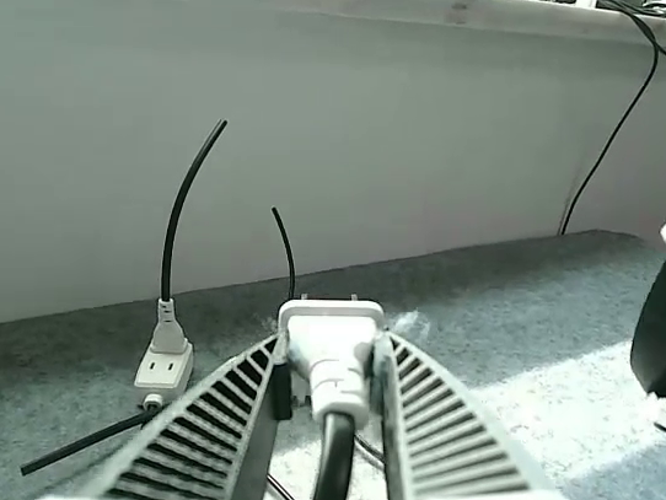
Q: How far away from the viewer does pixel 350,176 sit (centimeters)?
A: 53.6 centimeters.
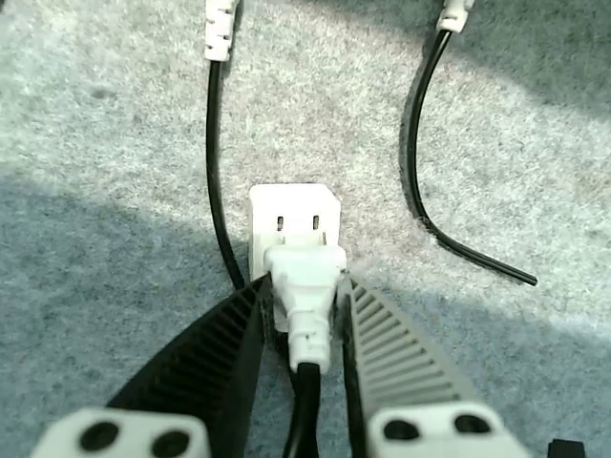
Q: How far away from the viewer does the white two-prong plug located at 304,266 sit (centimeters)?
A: 13.4 centimeters.
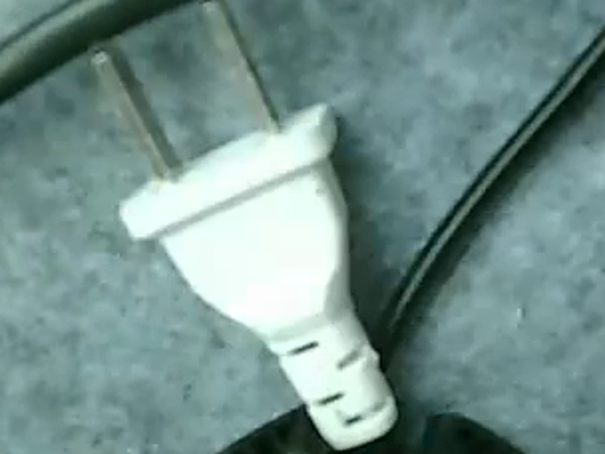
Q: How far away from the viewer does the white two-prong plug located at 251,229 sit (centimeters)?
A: 11.5 centimeters.
